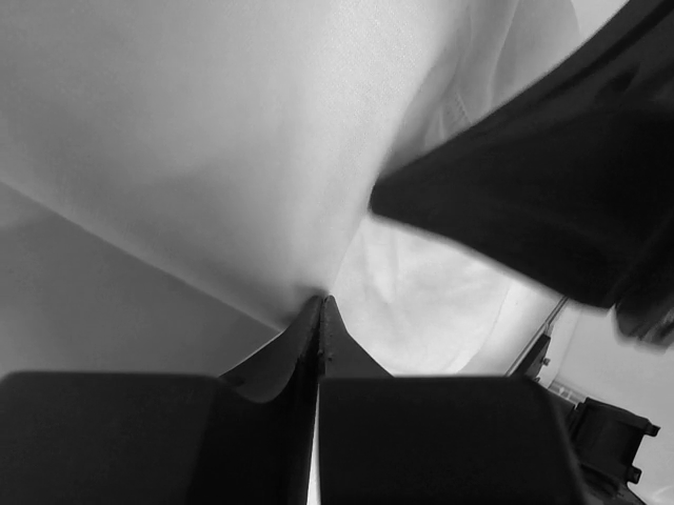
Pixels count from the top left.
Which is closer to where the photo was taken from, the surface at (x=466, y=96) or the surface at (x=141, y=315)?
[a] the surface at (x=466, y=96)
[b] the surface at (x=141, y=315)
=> b
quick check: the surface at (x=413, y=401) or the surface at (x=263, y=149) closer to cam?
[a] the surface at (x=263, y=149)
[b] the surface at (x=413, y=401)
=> b
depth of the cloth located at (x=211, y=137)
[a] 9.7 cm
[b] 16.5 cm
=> a
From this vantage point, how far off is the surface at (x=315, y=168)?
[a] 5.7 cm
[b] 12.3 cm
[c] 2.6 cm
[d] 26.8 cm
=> b
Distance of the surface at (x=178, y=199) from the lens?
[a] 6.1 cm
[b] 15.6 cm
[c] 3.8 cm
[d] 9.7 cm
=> d
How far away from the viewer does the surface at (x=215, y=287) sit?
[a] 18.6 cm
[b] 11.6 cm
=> b
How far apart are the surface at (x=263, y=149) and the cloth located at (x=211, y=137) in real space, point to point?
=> 1.5 cm.
